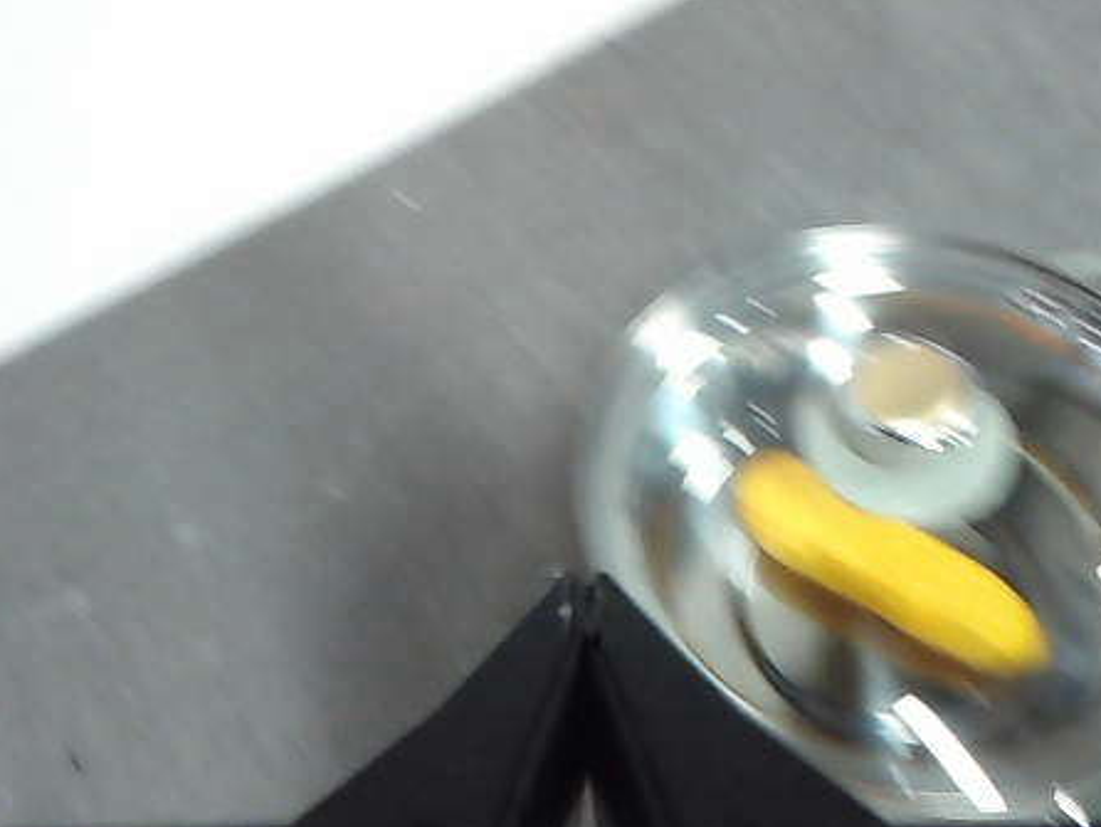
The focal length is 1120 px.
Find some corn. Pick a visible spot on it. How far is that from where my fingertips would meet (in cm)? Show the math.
Where the fingertips would meet: at (583, 613), depth ≈ 13.3 cm
Corn: at (892, 566), depth ≈ 46.8 cm
Ahead = object depth - fingertip depth = 46.8 - 13.3 = 33.5 cm
Right of the fingertips ≈ 12.9 cm
Down from the fingertips ≈ 4.8 cm
Distance = √(ahead² + right² + down²) = √(33.5² + 12.9² + 4.8²) = 36.2 cm
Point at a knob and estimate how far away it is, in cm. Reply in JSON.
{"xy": [909, 423], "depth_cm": 36.7}
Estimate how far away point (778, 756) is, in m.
0.088
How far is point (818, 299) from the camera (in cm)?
48.7
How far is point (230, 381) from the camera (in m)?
0.677
